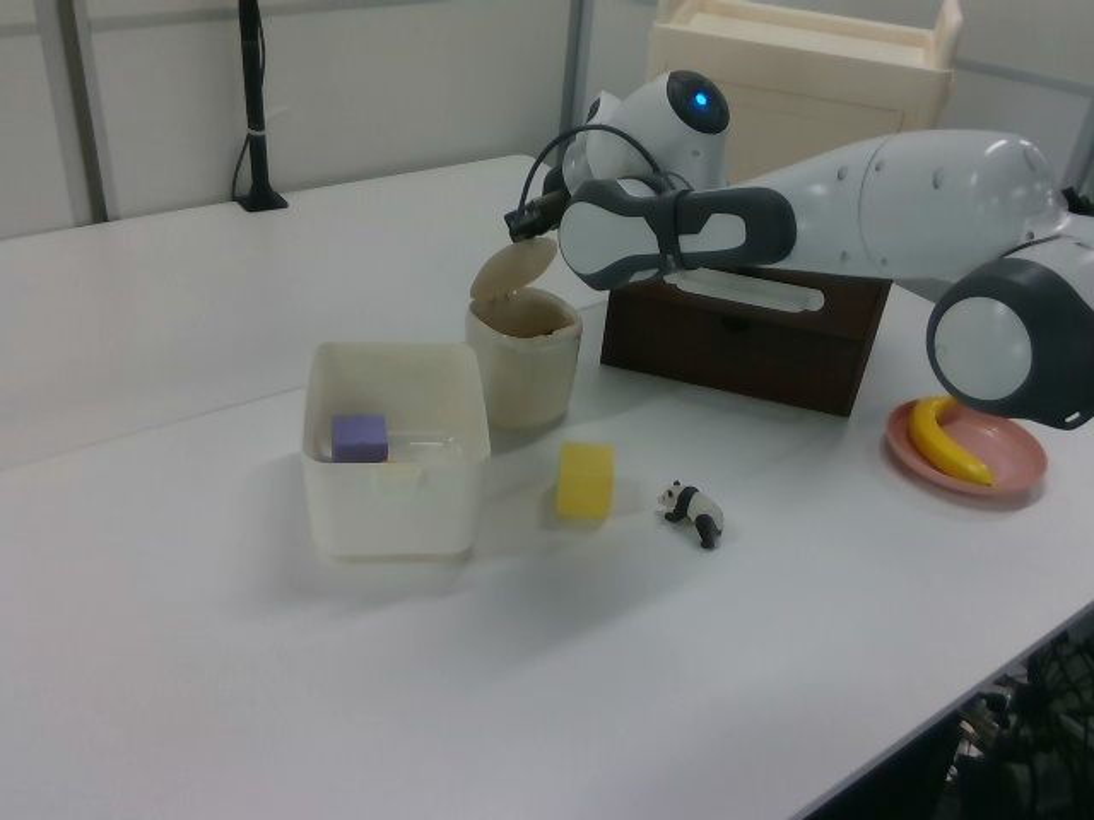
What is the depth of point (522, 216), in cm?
114.9
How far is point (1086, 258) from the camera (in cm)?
67.0
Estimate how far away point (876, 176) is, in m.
0.758
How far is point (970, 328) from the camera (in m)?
0.656
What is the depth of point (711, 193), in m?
0.845
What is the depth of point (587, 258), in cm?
93.9
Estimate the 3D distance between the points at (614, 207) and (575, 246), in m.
0.055
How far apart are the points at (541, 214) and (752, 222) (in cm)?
37.3
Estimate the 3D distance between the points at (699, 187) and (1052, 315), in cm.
39.9
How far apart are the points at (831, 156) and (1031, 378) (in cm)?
25.2
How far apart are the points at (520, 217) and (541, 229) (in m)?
0.043
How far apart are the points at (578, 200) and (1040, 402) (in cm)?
44.3
